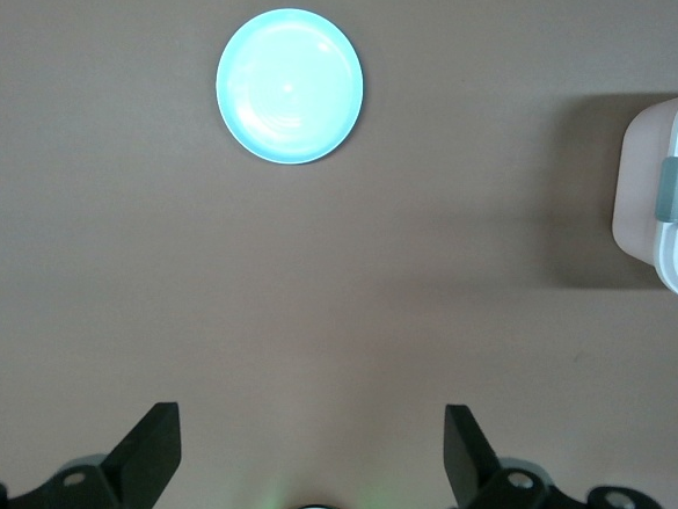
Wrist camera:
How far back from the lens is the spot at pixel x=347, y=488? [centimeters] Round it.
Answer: Estimated at 70cm.
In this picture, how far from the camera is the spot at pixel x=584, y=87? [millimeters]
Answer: 567mm or so.
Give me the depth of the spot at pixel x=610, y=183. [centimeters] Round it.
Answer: I'd say 59cm.
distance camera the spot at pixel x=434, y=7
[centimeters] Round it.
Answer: Looks like 55cm.
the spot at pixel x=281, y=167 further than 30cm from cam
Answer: Yes.
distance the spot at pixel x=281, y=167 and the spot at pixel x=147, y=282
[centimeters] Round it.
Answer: 25cm or so.
